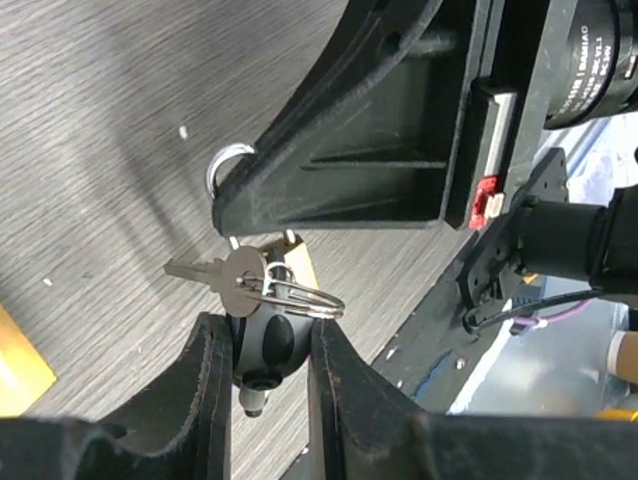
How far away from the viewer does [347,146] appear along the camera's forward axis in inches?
6.73

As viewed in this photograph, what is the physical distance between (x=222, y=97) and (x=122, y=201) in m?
0.065

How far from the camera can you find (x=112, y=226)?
20.8 centimetres

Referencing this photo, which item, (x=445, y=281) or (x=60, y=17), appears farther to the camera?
(x=445, y=281)

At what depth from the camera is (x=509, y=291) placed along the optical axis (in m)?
0.472

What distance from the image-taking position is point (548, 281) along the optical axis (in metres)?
0.566

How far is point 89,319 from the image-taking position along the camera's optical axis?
0.205 m

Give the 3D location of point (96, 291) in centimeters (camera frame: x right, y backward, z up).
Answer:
(-8.6, -20.6, -2.0)

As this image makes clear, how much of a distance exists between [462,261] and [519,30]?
27.7cm

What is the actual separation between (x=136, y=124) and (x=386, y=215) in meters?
0.103

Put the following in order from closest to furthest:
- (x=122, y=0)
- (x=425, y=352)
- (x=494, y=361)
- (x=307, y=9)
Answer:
(x=122, y=0)
(x=307, y=9)
(x=425, y=352)
(x=494, y=361)

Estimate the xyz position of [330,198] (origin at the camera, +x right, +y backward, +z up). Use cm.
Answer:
(0.3, -17.6, 1.3)

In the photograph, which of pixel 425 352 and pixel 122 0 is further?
pixel 425 352

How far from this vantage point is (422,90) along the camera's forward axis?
0.172 meters

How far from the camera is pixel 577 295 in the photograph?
16.55 inches

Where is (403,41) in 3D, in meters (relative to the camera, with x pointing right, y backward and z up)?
(0.023, -0.153, 0.054)

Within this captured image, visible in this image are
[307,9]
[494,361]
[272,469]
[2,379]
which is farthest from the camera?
[494,361]

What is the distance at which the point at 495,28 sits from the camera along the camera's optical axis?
6.35 inches

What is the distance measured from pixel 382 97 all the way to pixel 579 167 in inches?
19.34

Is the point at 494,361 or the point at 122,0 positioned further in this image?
the point at 494,361

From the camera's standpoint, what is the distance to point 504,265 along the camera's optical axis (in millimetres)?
446

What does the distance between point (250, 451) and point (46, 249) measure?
152 mm

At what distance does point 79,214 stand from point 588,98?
181mm
